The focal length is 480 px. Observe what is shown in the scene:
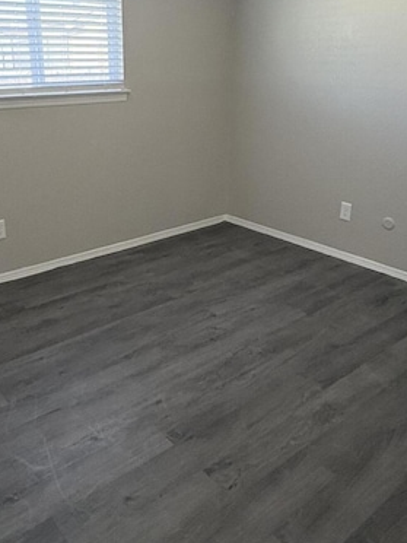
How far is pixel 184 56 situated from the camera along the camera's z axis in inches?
144

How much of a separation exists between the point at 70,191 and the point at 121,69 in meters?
0.99

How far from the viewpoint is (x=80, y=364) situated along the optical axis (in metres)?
2.41

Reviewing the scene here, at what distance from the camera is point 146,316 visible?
9.35 feet

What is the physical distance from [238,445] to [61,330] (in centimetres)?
121

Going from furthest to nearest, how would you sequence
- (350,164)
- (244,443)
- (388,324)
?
(350,164), (388,324), (244,443)

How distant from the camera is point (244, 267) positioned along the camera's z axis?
3.53 meters

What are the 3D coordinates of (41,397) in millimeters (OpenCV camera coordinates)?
(-738, 541, 2175)

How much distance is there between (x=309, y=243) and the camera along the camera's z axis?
3911 millimetres

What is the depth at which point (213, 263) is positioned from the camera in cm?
358

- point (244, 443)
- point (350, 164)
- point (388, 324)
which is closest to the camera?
point (244, 443)

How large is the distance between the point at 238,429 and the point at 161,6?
300 centimetres

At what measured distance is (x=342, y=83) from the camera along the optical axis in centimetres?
335

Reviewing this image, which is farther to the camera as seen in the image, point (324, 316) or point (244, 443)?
point (324, 316)

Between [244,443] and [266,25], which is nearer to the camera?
[244,443]

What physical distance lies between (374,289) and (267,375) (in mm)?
1247

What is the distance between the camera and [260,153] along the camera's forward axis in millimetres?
4060

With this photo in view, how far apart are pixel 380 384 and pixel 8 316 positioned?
79.5 inches

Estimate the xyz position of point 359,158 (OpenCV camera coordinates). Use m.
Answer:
(1.08, -0.84, 3.42)

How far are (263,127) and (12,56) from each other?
210 cm

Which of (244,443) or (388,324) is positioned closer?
(244,443)

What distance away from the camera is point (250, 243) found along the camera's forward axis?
399 centimetres

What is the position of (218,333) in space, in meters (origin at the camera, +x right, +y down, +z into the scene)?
(0.06, 0.31, 2.70)
